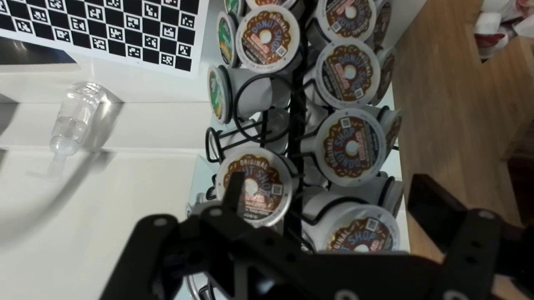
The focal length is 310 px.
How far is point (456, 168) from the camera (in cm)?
27.8
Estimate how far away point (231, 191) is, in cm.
13.2
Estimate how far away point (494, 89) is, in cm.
24.5
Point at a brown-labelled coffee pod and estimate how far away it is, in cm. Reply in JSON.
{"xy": [267, 196], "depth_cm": 18.1}
